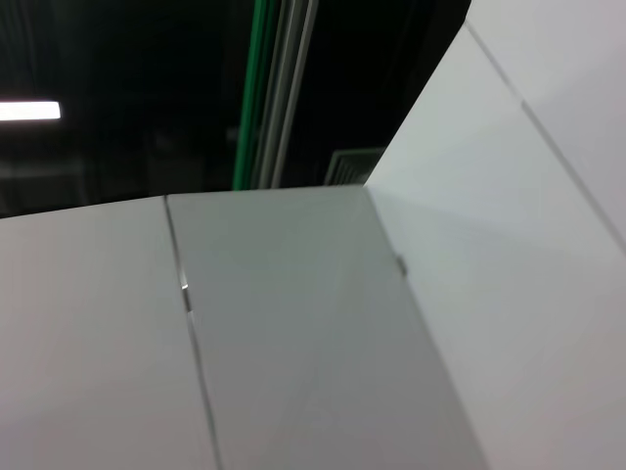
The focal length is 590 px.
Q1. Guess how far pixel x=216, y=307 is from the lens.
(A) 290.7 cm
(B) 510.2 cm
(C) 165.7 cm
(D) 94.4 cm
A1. D

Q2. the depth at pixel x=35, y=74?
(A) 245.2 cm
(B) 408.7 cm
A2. A

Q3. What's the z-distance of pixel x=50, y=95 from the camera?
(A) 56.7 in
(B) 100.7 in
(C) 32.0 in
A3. B

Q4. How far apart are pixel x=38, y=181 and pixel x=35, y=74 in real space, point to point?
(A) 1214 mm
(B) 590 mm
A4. B

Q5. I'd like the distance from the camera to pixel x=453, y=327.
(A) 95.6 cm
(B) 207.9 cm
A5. A

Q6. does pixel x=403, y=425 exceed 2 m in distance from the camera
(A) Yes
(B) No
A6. B

